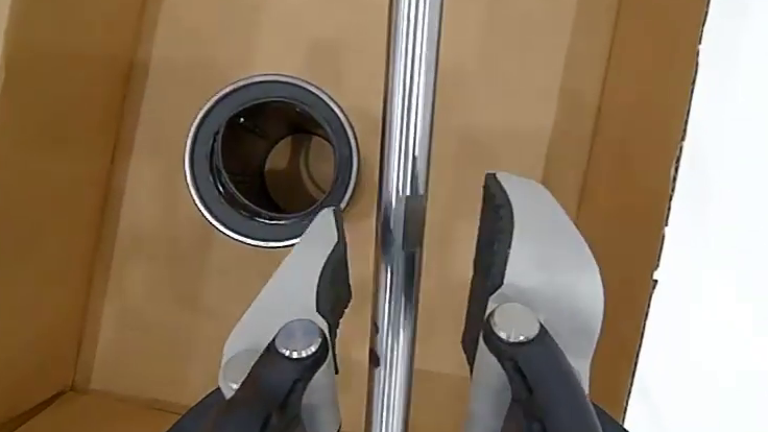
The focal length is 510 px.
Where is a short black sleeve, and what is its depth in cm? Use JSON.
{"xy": [271, 173], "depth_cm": 21.1}
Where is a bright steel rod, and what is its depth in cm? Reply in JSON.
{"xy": [405, 234], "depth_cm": 13.0}
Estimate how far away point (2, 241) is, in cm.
16.7
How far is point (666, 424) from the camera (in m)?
0.236
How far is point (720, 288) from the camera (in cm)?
23.5
